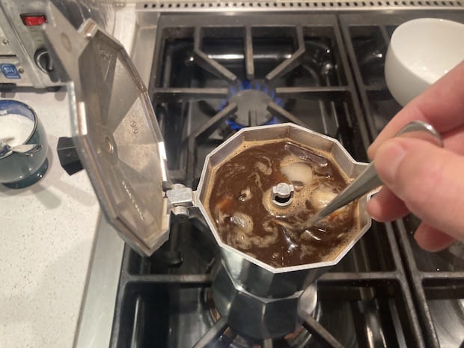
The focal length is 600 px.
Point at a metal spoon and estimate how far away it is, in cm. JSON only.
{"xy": [371, 174], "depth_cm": 36.2}
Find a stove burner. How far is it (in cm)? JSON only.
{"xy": [251, 105], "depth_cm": 56.5}
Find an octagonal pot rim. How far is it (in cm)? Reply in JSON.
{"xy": [250, 257], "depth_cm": 36.4}
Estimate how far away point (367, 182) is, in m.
0.367
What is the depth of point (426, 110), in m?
0.437
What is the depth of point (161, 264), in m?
0.487
